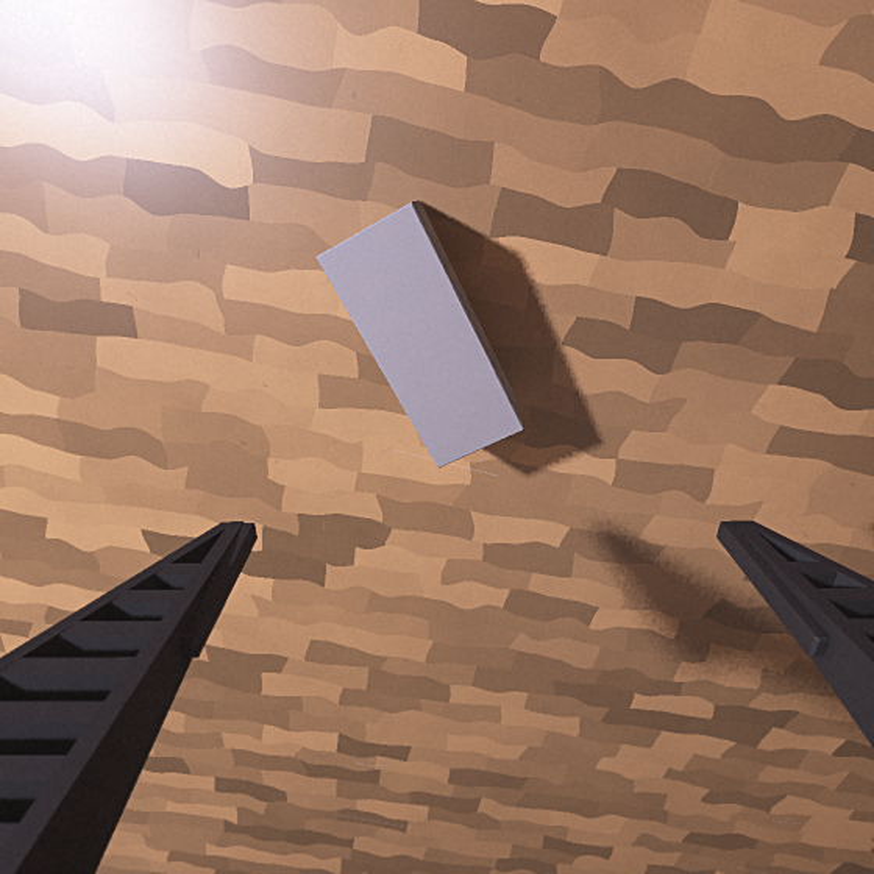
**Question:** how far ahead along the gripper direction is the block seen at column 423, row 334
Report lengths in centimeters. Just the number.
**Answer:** 7.2

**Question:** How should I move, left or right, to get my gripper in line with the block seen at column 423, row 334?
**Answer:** left

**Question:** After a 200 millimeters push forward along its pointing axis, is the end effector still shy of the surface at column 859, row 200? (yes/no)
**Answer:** no

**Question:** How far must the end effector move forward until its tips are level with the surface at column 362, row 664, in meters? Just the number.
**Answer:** 0.109

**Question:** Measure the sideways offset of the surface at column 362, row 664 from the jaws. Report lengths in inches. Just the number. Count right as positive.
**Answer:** -1.9

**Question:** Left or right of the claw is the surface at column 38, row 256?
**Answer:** left

